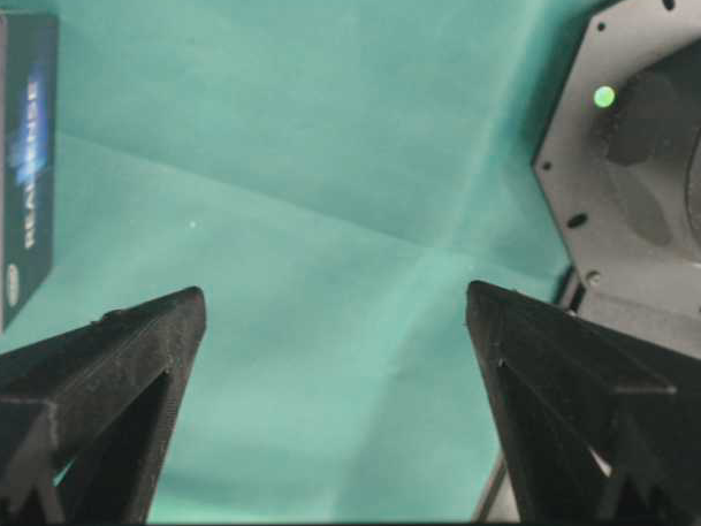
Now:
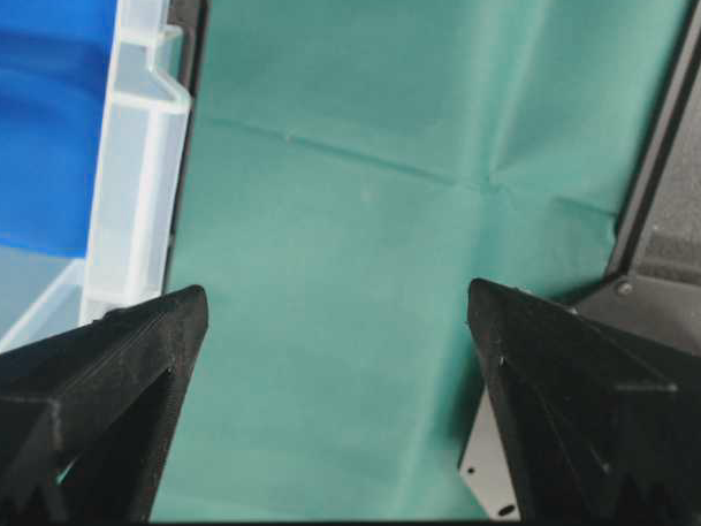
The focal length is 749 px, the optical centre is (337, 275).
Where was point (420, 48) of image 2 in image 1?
out of view
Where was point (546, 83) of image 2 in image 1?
out of view
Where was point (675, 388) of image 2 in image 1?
on the gripper
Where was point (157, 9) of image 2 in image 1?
out of view
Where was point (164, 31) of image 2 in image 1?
out of view
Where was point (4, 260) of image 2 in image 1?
out of view
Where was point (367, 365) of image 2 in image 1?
[446, 36]
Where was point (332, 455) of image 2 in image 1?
[393, 147]
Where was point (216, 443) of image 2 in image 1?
[268, 118]
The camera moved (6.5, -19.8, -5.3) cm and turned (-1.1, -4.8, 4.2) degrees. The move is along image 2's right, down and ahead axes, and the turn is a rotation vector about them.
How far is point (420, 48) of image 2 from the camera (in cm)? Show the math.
In image 1: out of view, so can't triangulate
Depth by eye ~ 39.2 cm
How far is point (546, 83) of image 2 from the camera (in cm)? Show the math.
In image 1: out of view, so can't triangulate
Depth by eye ~ 40.1 cm
